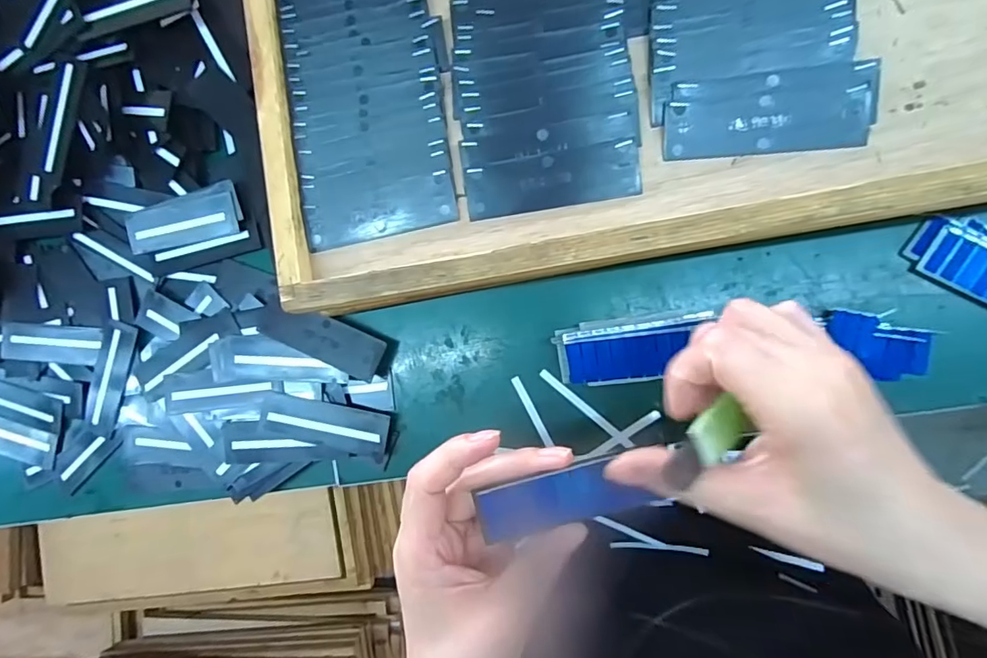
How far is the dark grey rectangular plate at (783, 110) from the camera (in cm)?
26.4
